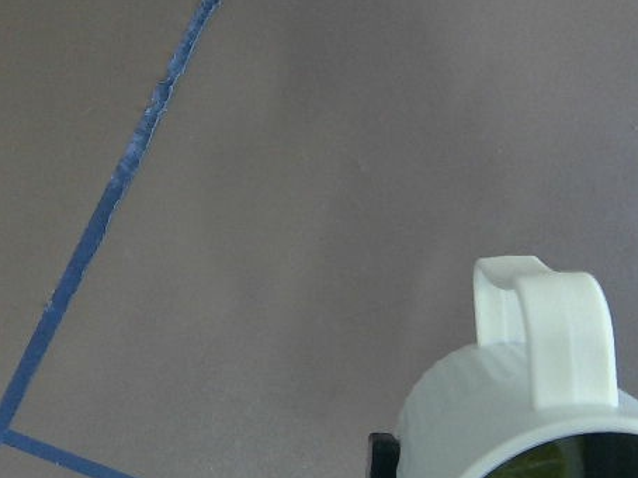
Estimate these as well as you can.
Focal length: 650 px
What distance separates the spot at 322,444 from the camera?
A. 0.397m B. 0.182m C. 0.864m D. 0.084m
A.
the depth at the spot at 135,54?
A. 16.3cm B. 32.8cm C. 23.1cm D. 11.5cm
B.
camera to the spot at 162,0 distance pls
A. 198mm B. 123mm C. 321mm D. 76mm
C.
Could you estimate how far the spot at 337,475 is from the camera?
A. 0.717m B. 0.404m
B.
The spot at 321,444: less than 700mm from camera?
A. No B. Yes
B.
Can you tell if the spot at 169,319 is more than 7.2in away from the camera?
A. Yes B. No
A.
